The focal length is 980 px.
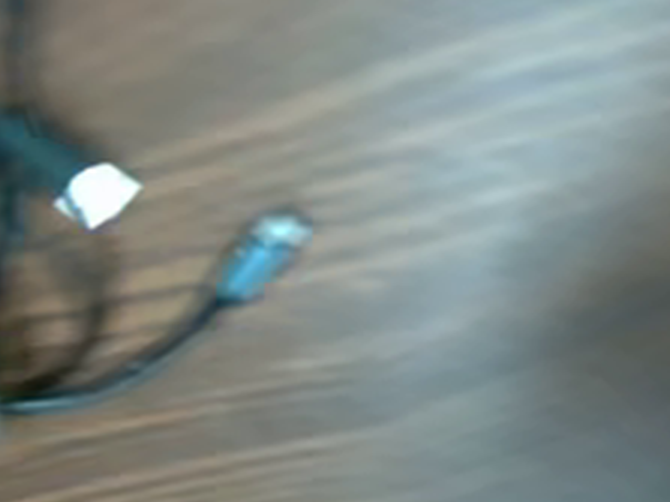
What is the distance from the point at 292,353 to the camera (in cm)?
27.4

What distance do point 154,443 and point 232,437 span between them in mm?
25

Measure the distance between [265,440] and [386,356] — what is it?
44 millimetres

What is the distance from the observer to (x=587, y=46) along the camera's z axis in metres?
0.243

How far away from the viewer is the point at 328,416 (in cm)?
27.3

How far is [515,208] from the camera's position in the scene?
0.828ft

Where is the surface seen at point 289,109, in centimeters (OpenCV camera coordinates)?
(-1.2, -3.8, 26.7)

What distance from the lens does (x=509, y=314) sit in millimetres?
255

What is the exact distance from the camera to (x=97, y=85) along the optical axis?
0.927 feet

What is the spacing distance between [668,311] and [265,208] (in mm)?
111

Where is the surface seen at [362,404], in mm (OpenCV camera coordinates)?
(8, 43, 270)

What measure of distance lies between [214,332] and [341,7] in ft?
0.316

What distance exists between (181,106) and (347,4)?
0.179ft

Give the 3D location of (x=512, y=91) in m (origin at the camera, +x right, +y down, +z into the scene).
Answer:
(0.046, -0.041, 0.249)

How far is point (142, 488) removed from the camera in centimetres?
29.3

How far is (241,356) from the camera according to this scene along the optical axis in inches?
10.98

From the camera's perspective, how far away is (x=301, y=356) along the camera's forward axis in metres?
0.274
